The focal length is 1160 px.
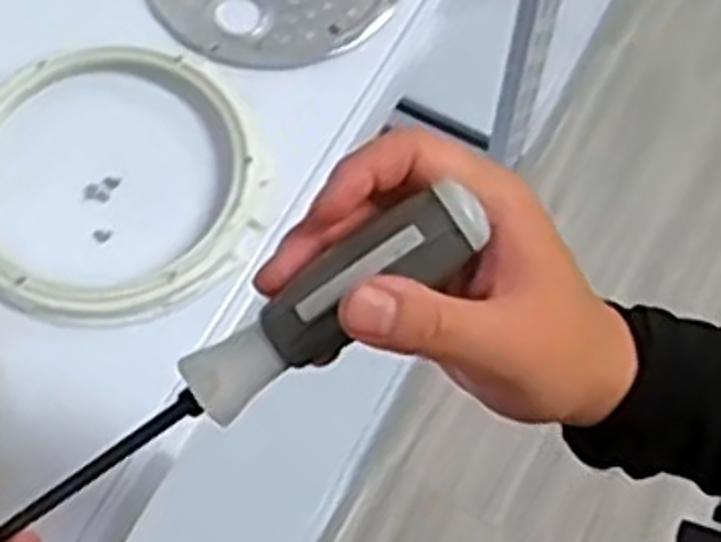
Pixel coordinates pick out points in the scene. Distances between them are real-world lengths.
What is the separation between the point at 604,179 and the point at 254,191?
1.388 m

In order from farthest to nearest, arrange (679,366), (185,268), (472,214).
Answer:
(185,268) → (679,366) → (472,214)

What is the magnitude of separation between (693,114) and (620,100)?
12.8 cm

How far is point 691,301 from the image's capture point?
209.6 centimetres

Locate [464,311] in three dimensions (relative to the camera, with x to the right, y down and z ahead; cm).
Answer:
(3.4, 1.3, 37.6)

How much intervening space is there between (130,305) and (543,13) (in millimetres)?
818

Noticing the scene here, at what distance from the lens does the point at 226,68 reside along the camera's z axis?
0.772 m

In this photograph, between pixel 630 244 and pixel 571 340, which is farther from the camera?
pixel 630 244

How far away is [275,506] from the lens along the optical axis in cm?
159.0

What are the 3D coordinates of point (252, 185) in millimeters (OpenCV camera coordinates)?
(-68, -54, 728)

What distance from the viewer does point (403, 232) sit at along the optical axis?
38.0 cm

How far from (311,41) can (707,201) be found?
1401mm

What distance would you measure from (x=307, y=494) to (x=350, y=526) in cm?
7.8

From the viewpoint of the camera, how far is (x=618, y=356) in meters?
0.418

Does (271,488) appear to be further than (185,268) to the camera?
Yes

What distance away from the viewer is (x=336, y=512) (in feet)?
5.299

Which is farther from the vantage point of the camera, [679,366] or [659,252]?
[659,252]

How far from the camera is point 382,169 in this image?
0.395 m

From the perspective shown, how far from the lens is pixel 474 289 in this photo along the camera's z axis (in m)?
0.398

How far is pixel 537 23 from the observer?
1.348 m

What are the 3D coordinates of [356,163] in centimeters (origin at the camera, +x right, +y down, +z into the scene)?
(-0.1, -3.7, 39.8)

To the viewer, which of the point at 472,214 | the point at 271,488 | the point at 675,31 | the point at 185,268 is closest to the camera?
the point at 472,214

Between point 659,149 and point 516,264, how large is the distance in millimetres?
1675
